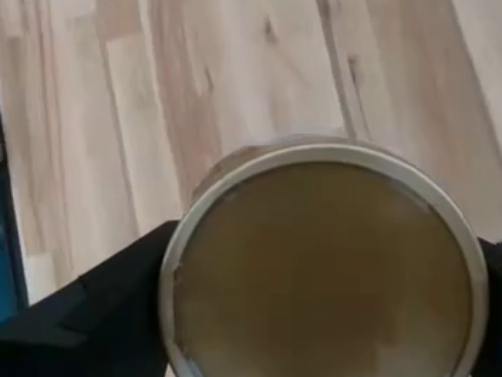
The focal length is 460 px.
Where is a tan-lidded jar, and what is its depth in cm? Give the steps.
Pixel: (323, 282)
Opposite edges: (161, 278), (485, 278)
Span in the image = 485 - 161 = 324 px
Physical span ≈ 5.9 cm
Distance from the camera = focal length × physical span / span in the image = 460 × 5.9 / 324 = 8.4 cm
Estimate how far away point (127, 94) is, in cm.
47.8
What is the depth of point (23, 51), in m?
0.507
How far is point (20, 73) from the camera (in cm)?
50.7
